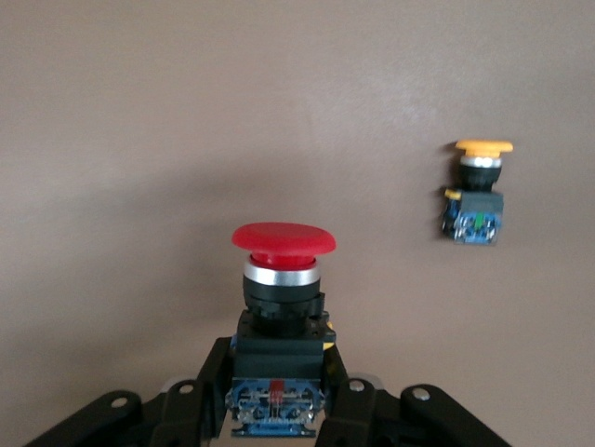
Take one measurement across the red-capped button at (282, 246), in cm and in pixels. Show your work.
Real size: about 3.6 cm
Edge pixels: (238, 246), (335, 246)
Apparent size = 335 - 238 = 97 px
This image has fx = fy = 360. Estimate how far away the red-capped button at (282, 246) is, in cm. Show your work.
Distance = focal length * real size / apparent size = 360 * 3.6 / 97 = 13.4 cm
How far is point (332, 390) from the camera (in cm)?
11.9
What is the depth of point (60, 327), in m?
0.320
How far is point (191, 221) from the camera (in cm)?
29.8
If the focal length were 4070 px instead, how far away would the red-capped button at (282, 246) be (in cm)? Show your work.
Distance = focal length * real size / apparent size = 4070 * 3.6 / 97 = 151.1 cm
